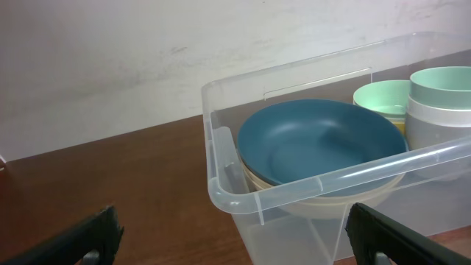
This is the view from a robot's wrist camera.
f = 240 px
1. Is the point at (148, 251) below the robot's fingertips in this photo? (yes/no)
yes
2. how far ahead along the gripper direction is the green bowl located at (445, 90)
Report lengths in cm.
15.5 cm
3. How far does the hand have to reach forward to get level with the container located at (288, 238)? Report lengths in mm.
80 mm
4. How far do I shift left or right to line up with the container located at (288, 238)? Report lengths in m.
right 0.048 m
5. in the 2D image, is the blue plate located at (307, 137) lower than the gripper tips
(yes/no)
no
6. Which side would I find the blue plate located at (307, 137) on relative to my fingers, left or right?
right
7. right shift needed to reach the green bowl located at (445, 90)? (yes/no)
yes
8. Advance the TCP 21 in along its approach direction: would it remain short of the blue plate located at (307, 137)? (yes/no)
no
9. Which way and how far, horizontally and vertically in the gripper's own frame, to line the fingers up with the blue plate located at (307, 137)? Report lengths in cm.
right 11.3 cm / down 10.0 cm
